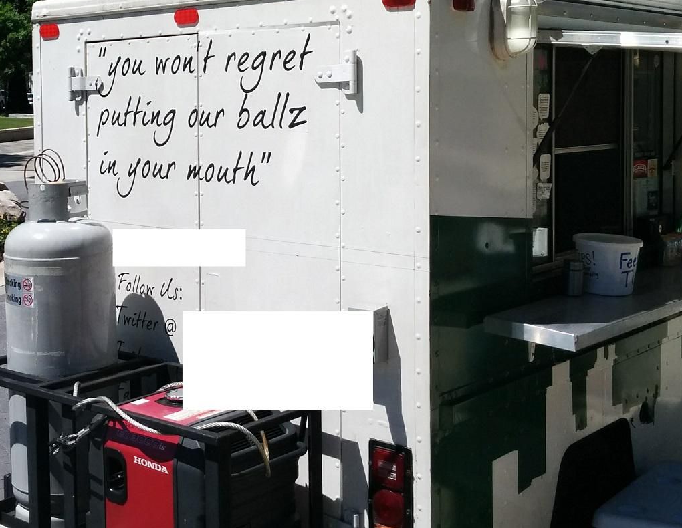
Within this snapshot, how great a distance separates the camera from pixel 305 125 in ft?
11.8

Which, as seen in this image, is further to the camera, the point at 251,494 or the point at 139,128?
the point at 139,128

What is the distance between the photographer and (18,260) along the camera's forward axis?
3.85m

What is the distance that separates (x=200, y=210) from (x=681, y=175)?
254 centimetres

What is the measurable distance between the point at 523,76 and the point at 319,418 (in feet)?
4.71

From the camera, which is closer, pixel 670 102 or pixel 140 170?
pixel 140 170

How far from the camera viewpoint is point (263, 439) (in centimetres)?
337

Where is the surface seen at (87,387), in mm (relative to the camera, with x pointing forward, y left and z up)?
(3758, 937, -458)

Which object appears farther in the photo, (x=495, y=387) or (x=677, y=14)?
(x=677, y=14)

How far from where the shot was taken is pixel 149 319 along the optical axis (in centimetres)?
434

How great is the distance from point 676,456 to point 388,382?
2.20 metres

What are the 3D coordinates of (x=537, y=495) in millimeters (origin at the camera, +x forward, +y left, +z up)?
(3909, -743, -878)

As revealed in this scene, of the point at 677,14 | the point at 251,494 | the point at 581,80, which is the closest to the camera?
the point at 251,494

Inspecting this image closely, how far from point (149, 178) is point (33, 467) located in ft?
4.14

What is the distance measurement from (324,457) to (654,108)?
257 centimetres

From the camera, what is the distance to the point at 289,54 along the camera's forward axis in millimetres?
3604

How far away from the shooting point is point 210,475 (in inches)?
126

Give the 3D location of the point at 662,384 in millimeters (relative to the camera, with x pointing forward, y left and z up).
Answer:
(4785, -1491, -559)

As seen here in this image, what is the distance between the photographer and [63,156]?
182 inches

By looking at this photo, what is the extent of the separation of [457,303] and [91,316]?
145 centimetres

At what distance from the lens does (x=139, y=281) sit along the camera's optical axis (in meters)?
4.35

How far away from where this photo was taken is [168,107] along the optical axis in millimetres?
4114

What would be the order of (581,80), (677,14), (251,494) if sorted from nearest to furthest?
(251,494) → (581,80) → (677,14)
